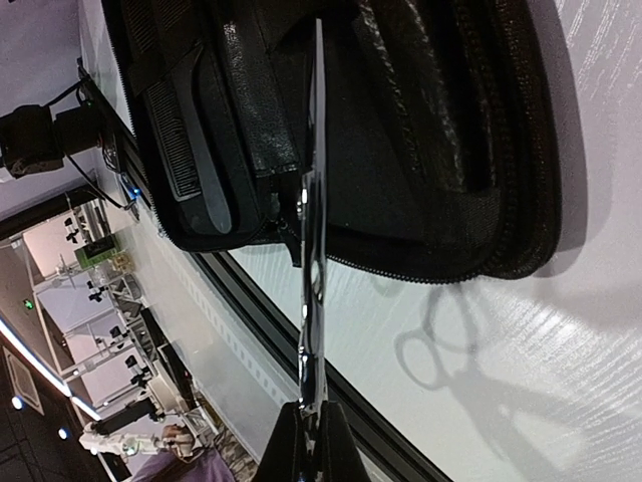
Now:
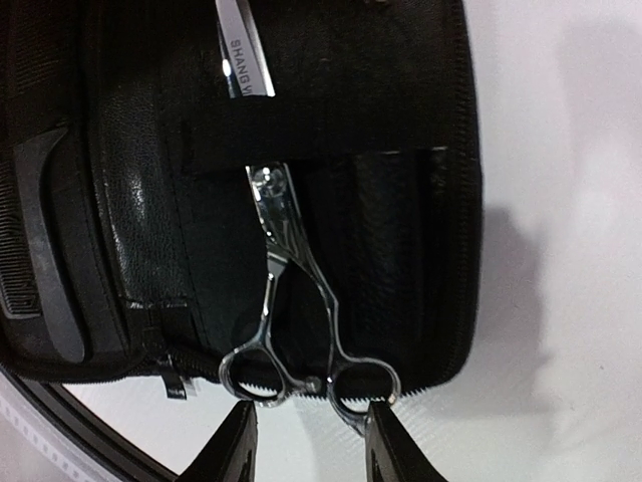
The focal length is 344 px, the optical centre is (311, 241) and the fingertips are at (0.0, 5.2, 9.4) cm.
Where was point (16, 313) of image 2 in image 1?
[183, 195]
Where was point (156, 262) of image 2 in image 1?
[272, 133]
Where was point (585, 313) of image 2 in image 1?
out of view
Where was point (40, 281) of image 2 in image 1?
[199, 164]
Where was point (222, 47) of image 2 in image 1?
out of view
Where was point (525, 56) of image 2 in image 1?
out of view
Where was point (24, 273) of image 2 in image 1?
[188, 160]
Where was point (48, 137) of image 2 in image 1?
[191, 55]
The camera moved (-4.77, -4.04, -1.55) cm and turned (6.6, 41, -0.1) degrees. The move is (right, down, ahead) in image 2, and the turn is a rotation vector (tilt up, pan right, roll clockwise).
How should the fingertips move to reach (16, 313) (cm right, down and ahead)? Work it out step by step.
Match in image 1: (183, 195)
Lens distortion: too large to triangulate
Depth ≈ 11.3 cm
Right of the camera ≈ -13.4 cm
Down from the camera ≈ 3.3 cm
Offset = (right, down, depth) − fingertips = (-13.4, 3.3, 11.3) − (0.0, 5.2, 9.4) = (-13.4, -1.9, 1.9) cm
Between the fingers? no
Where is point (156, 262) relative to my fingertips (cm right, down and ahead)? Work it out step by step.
Match in image 1: (272, 133)
Lens distortion: small
Without the rotation = (272, 133) rotated by (-6.6, -41, 0.1) degrees = (-55, 138)
Shift in x = -55 − 156 = -211 px
Pixels from centre = -55 − 311 = -366 px
Depth = (focal length × move right − pixels from centre × move ahead) / shift = (344 × (-4.77) − (-366) × (-1.55)) / (-211) = (-1640.88 − 567.3) / (-211) = -2208.18 / (-211) = 10.5 cm
Right of the camera ≈ -5.1 cm
Down from the camera ≈ 0.7 cm
Offset = (right, down, depth) − fingertips = (-5.1, 0.7, 10.5) − (0.0, 5.2, 9.4) = (-5.1, -4.5, 1.1) cm
Between the fingers? no
